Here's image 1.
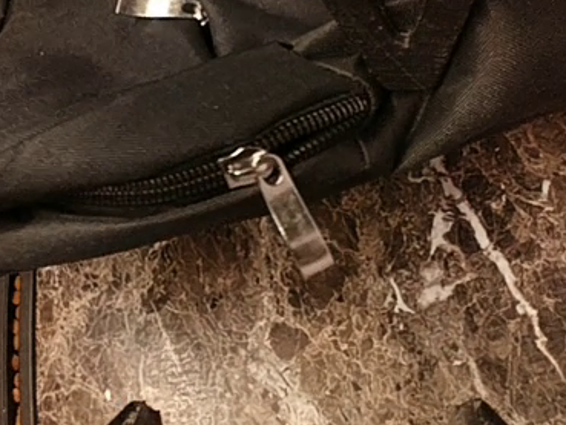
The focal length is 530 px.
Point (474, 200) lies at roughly 22.9 cm from the camera.
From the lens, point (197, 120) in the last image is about 12.5 cm away.
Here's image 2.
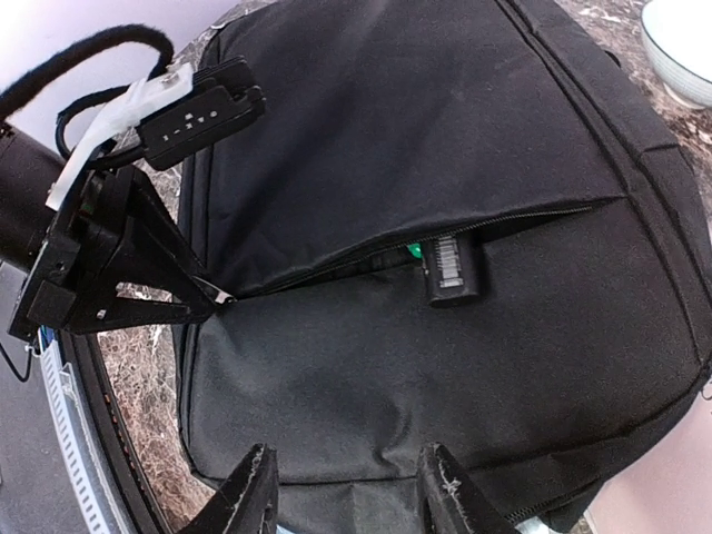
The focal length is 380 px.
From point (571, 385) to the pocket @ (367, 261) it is 11.5 cm.
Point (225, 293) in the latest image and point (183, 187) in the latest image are 11.0 cm apart.
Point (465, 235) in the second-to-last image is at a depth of 22.5 cm.
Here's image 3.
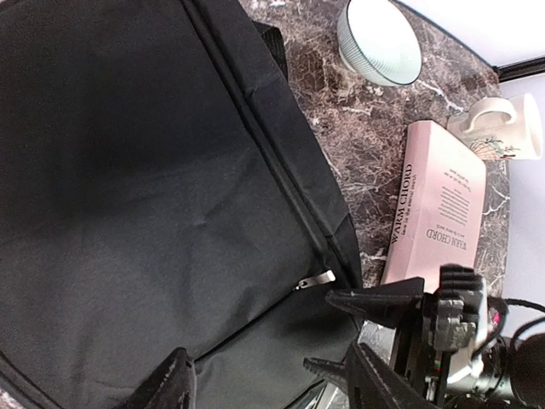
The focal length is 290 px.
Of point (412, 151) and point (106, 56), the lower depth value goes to point (106, 56).
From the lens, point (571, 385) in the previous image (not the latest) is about 13.1 cm away.
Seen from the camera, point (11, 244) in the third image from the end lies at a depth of 13.1 cm.
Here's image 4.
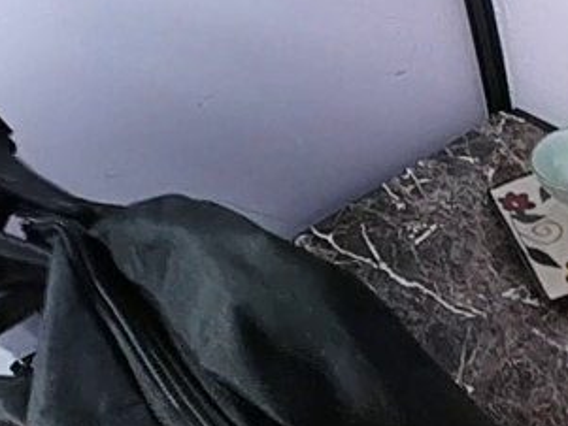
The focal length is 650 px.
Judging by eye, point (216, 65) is 77.5 cm from the camera.
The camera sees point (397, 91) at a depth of 90.4 cm.
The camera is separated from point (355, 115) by 89.0 cm.
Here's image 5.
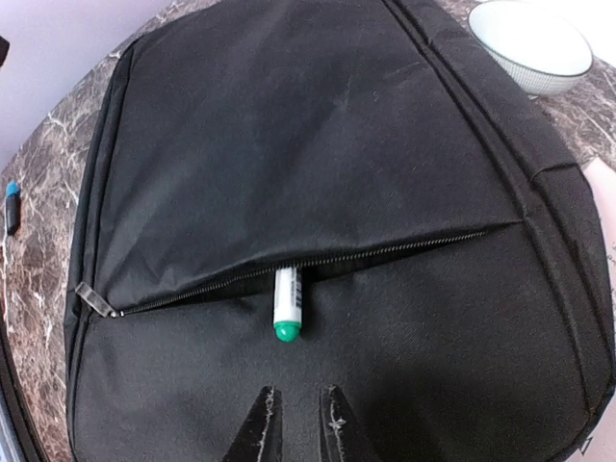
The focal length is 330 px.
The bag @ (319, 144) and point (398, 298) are 8.5 cm apart.
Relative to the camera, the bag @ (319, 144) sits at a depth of 16.3 cm.
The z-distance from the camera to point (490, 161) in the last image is 13.9 cm.
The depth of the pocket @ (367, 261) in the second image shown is 19.5 cm.
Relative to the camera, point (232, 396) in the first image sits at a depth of 21.9 cm.
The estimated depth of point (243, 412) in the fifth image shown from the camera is 12.8 cm.
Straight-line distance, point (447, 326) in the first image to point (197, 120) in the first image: 14.4 cm.
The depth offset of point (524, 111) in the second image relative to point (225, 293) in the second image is -3.9 cm.
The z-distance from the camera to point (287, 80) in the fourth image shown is 82.5 cm.
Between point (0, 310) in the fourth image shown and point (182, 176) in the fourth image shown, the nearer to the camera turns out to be point (0, 310) in the fourth image shown.
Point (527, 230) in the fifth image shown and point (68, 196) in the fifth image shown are 43.9 cm apart.
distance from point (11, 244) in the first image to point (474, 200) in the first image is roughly 19.0 cm
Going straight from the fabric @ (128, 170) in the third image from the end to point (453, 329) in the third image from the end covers 19.5 cm.
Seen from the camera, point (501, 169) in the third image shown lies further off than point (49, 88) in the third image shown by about 35.2 cm.
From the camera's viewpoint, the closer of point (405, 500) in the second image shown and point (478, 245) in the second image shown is point (405, 500) in the second image shown.
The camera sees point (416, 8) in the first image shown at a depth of 11.8 cm.
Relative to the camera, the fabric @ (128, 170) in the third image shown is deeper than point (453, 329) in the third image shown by 4.1 cm.
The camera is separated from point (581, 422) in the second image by 12.3 cm.
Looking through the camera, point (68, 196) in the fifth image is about 33.4 cm away.
